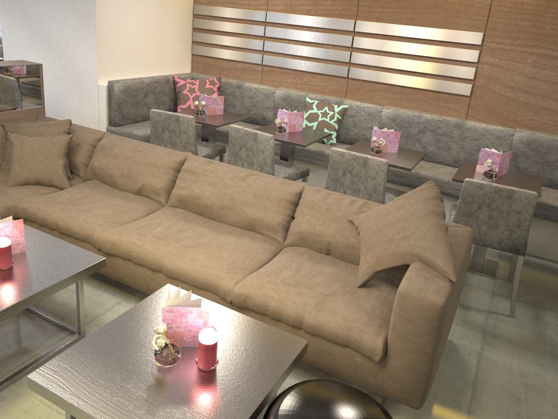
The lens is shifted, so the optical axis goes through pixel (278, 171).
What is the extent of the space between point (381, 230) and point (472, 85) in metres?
2.34

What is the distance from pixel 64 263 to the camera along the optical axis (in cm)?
211

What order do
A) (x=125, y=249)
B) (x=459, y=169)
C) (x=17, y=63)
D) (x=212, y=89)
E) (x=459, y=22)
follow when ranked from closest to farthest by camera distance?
(x=125, y=249)
(x=459, y=169)
(x=17, y=63)
(x=459, y=22)
(x=212, y=89)

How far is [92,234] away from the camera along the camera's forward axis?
2507 mm

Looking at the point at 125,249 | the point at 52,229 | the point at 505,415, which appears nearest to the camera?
the point at 505,415

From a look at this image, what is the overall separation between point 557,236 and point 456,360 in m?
1.66

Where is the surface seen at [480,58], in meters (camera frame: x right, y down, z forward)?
(1.62, -0.91, 3.86)

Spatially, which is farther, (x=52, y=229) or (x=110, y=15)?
(x=110, y=15)

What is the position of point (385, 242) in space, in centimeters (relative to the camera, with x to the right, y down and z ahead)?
(46, 31, 210)

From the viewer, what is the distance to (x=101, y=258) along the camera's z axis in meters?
2.18

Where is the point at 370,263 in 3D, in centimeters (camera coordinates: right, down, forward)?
(41, 41, 213)

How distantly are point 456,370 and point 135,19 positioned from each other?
3.76 m

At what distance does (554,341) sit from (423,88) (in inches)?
87.8

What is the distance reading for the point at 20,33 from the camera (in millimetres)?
4439

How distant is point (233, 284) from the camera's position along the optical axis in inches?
84.5

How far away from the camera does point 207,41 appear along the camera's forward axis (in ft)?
16.4

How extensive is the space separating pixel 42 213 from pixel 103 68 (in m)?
1.86

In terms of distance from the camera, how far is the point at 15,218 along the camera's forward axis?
2742mm

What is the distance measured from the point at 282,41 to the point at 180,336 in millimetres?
3509

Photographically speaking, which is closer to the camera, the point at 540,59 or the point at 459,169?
the point at 459,169

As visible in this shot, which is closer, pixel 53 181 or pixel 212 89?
pixel 53 181

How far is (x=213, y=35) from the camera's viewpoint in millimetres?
4961

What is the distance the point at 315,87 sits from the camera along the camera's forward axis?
4590 millimetres
